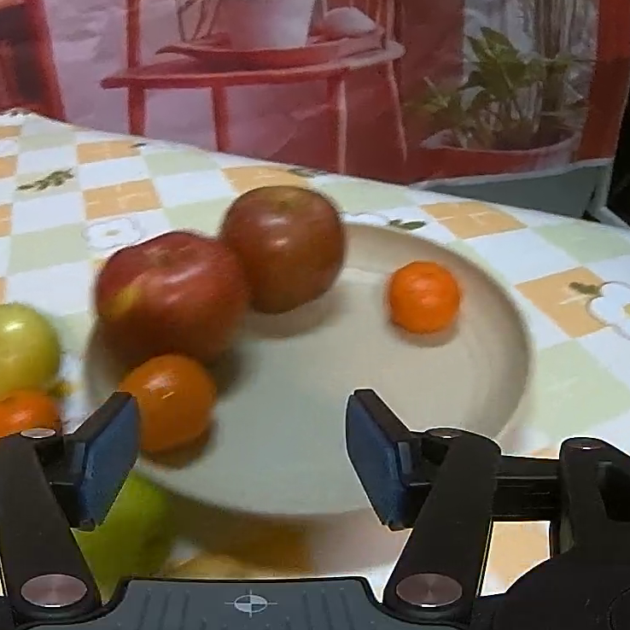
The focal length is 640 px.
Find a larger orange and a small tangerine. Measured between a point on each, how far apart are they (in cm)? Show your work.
Larger orange: pixel (168, 401), depth: about 23.2 cm
Small tangerine: pixel (424, 296), depth: about 28.5 cm
Offset in the image plane: about 11.7 cm
Depth offset = 28.5 - 23.2 = 5.3 cm
Total distance = sqrt(offset in the image plane^2 + depth offset^2) = sqrt(11.7^2 + 5.3^2) = 12.8 cm
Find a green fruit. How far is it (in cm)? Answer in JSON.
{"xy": [128, 525], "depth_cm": 17.9}
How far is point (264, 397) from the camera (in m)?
0.269
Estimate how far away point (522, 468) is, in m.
0.089
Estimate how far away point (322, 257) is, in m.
0.295
